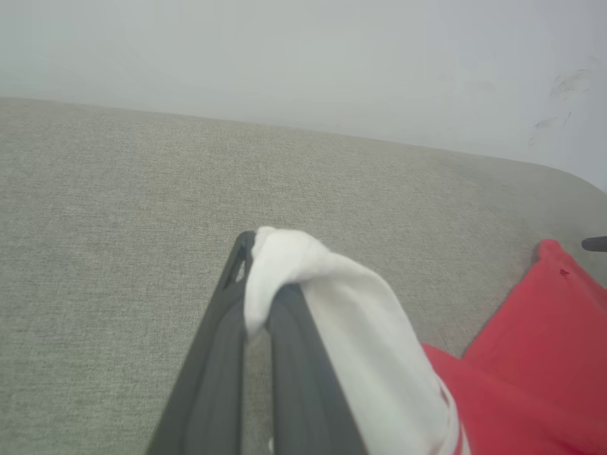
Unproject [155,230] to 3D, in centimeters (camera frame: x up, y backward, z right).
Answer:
(-0.2, -21.8, -10.8)

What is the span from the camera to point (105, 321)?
0.543 feet

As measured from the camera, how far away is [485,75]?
0.620 m

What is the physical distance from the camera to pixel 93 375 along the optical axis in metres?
0.147

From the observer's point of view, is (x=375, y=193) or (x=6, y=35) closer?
(x=375, y=193)

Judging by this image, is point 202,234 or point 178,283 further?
point 202,234

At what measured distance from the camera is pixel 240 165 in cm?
30.7

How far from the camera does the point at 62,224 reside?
0.658 ft

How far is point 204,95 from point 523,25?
1.928 feet

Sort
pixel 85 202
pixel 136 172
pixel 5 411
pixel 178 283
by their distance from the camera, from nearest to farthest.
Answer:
pixel 5 411 < pixel 178 283 < pixel 85 202 < pixel 136 172

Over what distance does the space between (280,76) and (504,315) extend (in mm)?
481

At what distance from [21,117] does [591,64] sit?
38.64 inches

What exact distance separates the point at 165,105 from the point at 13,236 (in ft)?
1.351

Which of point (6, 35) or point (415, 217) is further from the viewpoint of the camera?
point (6, 35)

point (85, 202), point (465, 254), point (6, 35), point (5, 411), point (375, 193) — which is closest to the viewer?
point (5, 411)

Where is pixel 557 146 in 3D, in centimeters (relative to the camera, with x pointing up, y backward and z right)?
(20.1, -79.6, 62.4)

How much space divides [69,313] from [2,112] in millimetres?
277

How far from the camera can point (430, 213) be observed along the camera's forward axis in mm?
325

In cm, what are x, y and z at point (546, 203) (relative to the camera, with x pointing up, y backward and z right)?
(3.2, -42.4, 31.5)

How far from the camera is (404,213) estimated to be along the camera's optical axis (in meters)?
0.313

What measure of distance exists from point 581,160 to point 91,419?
112.3 cm

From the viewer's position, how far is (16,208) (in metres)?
0.200

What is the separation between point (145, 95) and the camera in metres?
0.508
